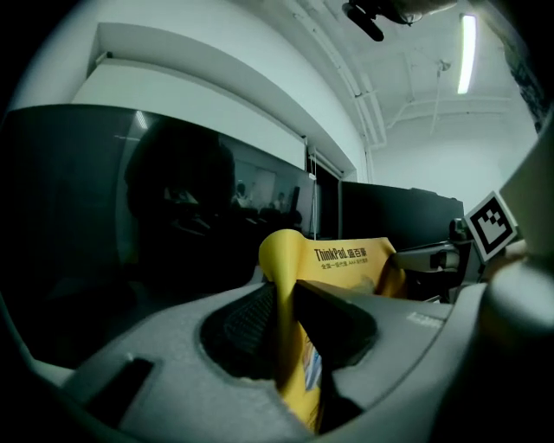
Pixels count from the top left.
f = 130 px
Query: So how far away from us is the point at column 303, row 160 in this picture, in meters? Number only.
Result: 0.861
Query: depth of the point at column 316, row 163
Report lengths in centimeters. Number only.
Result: 108.2
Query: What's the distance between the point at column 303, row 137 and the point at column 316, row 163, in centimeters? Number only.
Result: 28.5
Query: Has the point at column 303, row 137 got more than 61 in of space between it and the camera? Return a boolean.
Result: false
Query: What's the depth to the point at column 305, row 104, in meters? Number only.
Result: 0.644
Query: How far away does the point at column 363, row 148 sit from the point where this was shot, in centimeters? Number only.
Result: 204.8
